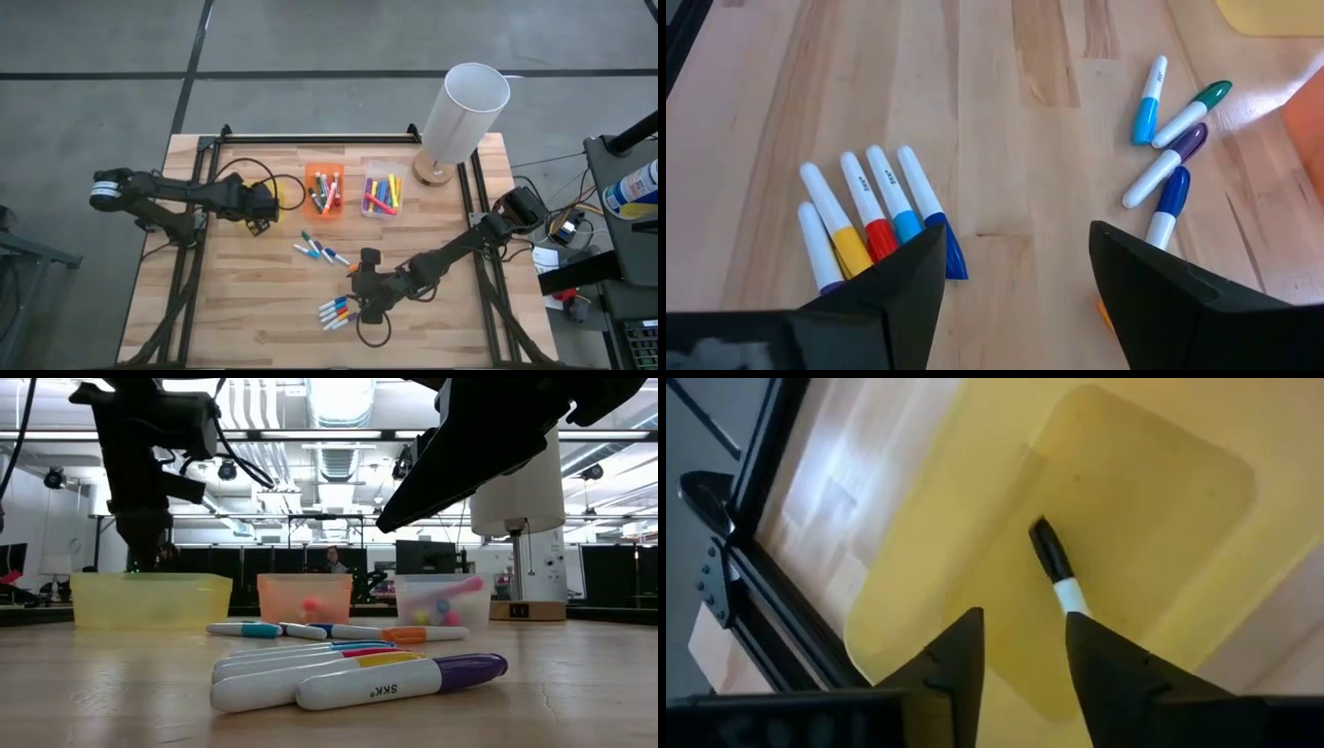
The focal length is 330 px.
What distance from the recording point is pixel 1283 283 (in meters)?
0.194

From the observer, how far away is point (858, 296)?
6.1 cm

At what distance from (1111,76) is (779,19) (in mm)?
254

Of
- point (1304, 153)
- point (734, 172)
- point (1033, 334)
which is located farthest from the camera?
point (1304, 153)

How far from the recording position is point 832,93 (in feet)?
0.739

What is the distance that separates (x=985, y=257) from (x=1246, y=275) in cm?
15.4

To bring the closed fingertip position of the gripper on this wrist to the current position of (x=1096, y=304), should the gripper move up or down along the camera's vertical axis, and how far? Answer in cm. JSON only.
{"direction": "down", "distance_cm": 4.7}

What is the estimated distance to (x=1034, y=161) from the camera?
216mm

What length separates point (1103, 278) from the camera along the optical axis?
3.83 inches

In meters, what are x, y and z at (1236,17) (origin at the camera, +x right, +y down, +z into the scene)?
(0.216, -0.147, 0.291)

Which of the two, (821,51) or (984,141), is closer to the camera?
(984,141)

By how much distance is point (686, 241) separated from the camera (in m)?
0.177

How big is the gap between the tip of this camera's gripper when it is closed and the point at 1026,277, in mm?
82

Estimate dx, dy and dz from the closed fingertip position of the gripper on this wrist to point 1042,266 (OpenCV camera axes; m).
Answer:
(0.018, 0.028, 0.078)

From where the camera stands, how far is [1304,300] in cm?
19.1

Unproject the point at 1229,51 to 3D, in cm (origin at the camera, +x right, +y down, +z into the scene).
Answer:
(19.9, -11.1, 27.7)

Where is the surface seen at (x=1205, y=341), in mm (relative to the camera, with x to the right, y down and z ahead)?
(38, 28, 59)

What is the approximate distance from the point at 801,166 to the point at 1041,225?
5.84 inches

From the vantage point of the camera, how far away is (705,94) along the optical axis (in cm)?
21.7

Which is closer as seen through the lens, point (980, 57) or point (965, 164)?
point (965, 164)

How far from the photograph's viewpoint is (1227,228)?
8.13 inches

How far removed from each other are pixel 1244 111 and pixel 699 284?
14.36 inches

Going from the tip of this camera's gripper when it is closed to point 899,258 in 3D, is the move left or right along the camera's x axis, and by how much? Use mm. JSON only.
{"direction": "left", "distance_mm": 32}

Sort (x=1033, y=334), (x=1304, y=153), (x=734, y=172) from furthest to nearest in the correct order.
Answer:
(x=1304, y=153), (x=734, y=172), (x=1033, y=334)

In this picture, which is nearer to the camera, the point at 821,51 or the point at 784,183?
the point at 784,183

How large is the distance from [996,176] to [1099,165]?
0.224 ft

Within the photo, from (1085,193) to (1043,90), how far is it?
8.4cm
